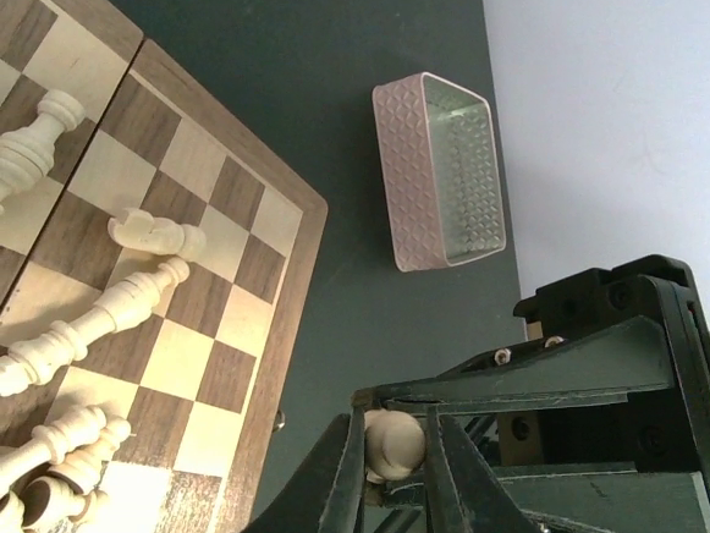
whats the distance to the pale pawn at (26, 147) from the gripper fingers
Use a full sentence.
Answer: The distance from the fingertips to the pale pawn at (26, 147) is 158mm.
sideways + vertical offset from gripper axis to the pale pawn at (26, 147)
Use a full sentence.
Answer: The sideways and vertical offset from the gripper's axis to the pale pawn at (26, 147) is 125mm to the left and 41mm up.
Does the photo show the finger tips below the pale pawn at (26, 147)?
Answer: Yes.
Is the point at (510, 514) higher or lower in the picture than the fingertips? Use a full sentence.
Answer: In the picture, the point at (510, 514) appears lower than the fingertips.
